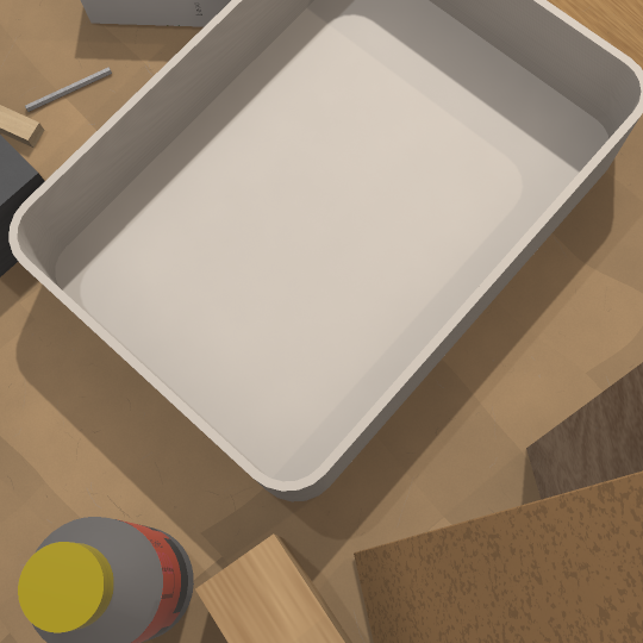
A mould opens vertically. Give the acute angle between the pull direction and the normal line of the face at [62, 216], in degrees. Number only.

90

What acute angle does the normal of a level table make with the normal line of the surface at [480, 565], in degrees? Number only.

67

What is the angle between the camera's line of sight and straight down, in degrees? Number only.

16

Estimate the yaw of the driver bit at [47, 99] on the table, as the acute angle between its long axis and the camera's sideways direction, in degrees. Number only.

27

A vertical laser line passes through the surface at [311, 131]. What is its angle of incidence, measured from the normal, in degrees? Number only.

0

